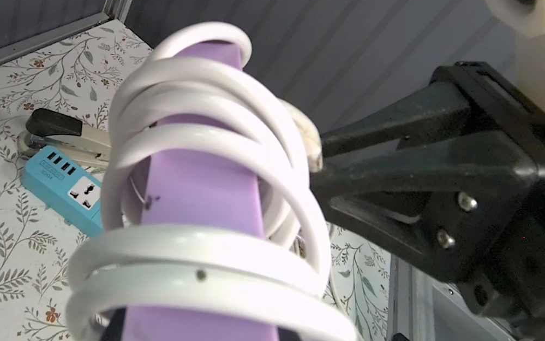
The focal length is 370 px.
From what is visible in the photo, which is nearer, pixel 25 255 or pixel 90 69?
pixel 25 255

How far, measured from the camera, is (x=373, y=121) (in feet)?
0.568

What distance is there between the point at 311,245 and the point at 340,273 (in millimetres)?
575

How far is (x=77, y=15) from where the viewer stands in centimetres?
63.9

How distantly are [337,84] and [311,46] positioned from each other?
0.082m

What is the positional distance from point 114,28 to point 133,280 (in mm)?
733

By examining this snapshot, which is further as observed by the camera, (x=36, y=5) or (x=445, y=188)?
(x=36, y=5)

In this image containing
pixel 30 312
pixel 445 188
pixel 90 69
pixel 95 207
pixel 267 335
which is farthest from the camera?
pixel 90 69

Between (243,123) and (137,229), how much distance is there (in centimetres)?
4.5

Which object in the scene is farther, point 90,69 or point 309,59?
point 309,59

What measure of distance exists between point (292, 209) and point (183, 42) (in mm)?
76

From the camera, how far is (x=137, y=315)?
6.9 cm

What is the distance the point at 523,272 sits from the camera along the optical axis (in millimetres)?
164

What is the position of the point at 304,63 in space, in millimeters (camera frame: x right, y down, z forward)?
(54, -188, 686)

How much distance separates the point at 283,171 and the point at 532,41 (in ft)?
0.372

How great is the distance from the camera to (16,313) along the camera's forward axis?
0.345 metres

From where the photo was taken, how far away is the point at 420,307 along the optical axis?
73.4 centimetres

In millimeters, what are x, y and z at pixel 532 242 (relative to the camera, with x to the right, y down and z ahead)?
(89, 22, 159)

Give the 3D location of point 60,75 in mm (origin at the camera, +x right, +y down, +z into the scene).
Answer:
(-343, -141, 528)

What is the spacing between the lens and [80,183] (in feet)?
1.391

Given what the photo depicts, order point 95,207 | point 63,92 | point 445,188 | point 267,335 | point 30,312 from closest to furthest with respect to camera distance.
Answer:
point 267,335
point 445,188
point 30,312
point 95,207
point 63,92

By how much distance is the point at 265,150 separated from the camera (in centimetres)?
10.2

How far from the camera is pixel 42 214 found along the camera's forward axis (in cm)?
40.7
